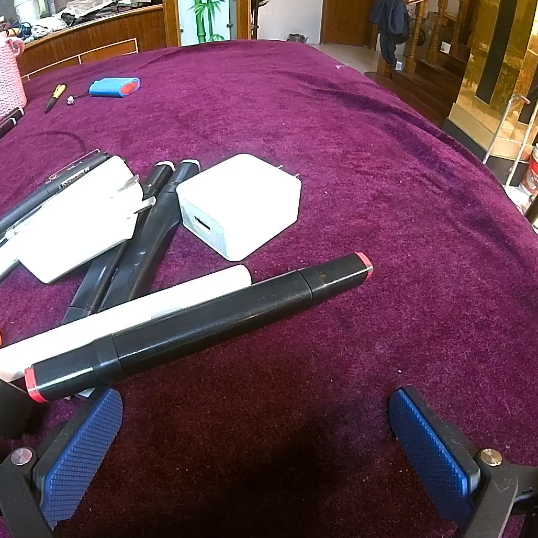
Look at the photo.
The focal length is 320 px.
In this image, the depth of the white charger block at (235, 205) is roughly 14 centimeters.
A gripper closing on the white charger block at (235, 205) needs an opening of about 5 centimeters.
